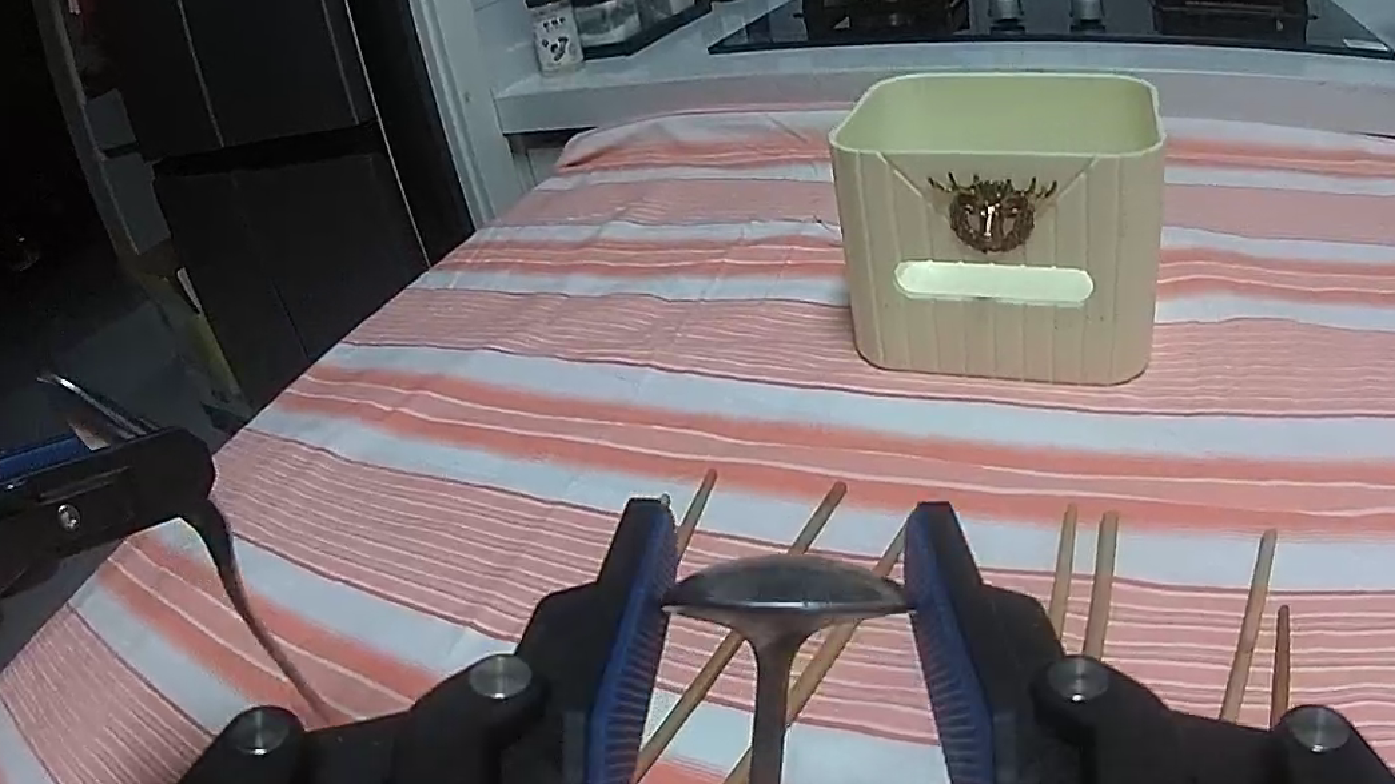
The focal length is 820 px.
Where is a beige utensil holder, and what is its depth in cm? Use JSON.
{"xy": [996, 202], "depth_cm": 35.8}
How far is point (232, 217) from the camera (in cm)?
118.4
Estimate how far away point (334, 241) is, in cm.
108.1
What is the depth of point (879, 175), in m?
0.375
